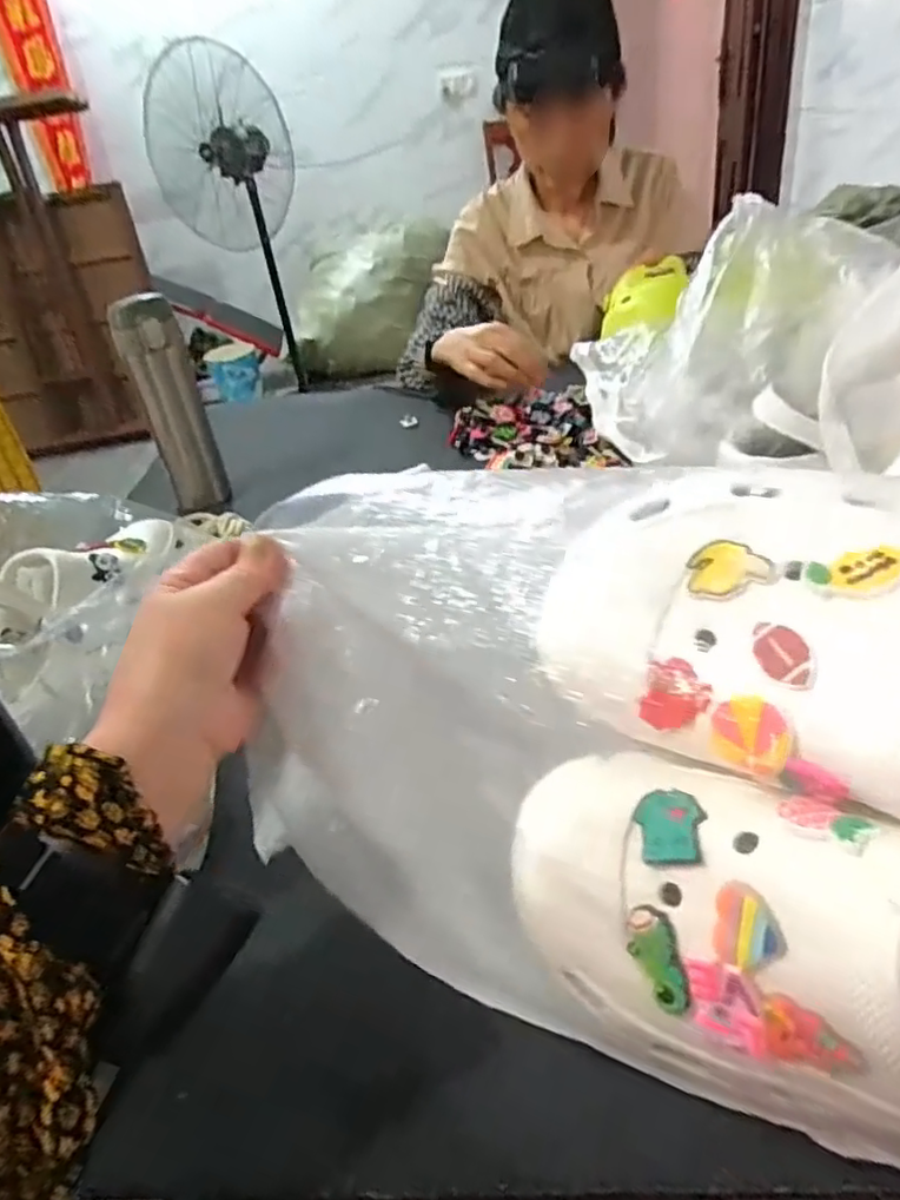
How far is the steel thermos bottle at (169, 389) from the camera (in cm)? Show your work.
Edges: (131, 296), (216, 513)
True span ≈ 25.4 cm
Span in the image = sqrt((216 - 131)^2 + (513 - 296)^2) = 233 px
Focal length ≈ 730 px
Depth = focal length * true span / span in the image = 730 * 25.4 / 233 = 79.6 cm
